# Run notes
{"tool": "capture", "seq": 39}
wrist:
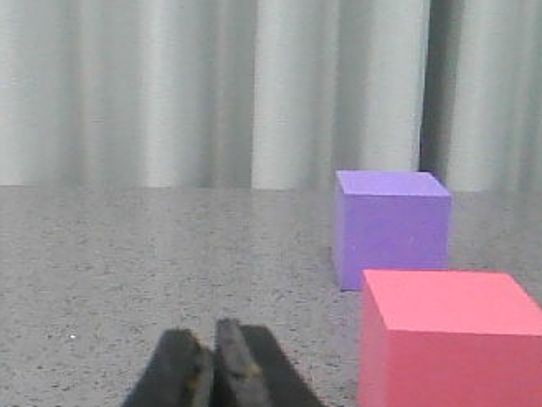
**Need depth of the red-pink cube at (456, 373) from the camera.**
around 288 millimeters

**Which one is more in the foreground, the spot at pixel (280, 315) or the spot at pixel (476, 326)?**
the spot at pixel (476, 326)

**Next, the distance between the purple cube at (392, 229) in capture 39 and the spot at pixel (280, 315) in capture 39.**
around 86 millimeters

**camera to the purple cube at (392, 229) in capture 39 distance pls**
around 476 millimeters

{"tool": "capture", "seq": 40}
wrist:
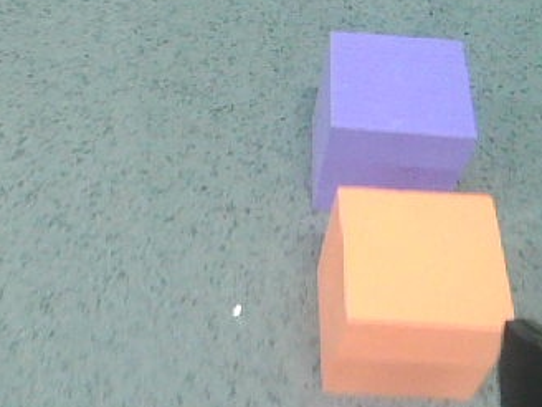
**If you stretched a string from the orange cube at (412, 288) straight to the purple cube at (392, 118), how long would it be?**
around 84 millimeters

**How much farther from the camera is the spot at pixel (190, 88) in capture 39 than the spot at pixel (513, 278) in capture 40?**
333 millimeters

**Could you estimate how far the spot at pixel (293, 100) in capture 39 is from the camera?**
around 703 millimeters

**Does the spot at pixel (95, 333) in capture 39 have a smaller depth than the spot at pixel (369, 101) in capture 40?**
no

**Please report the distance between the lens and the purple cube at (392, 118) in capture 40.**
around 341 millimeters

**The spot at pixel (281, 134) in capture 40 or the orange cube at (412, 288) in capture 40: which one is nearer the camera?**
the orange cube at (412, 288) in capture 40

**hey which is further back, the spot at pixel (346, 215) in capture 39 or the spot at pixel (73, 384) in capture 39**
the spot at pixel (346, 215) in capture 39

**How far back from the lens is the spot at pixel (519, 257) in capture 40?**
around 376 millimeters

